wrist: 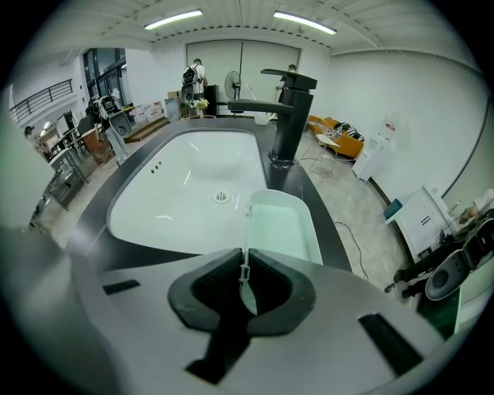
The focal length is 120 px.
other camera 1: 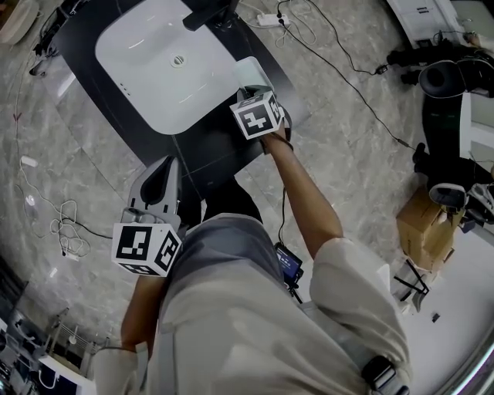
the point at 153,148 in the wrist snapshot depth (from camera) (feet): 1.0
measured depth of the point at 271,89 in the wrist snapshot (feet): 9.8
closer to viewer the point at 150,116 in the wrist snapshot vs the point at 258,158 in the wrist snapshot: point at 258,158 in the wrist snapshot
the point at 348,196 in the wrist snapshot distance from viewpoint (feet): 4.3
